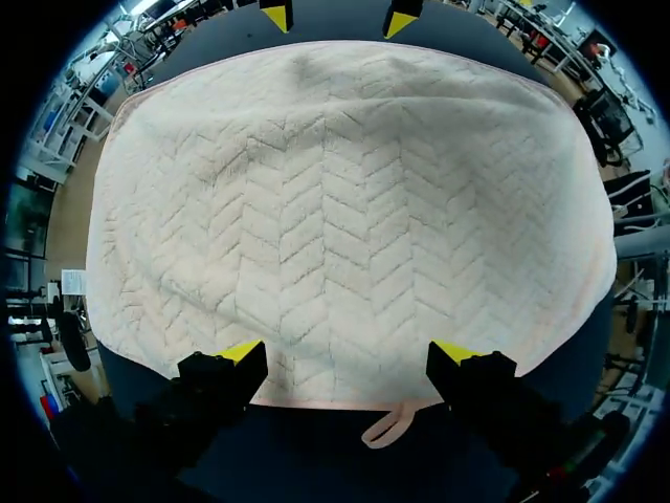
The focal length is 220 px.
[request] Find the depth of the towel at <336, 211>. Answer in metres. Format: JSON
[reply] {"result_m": 0.12}
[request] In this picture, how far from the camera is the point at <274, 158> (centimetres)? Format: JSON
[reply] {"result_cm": 12}
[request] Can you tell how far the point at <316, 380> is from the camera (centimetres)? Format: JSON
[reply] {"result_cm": 11}
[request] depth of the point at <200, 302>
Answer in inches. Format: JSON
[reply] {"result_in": 4}
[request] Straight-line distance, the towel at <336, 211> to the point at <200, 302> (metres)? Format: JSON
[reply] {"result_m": 0.10}
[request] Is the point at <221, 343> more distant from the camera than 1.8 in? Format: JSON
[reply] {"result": true}
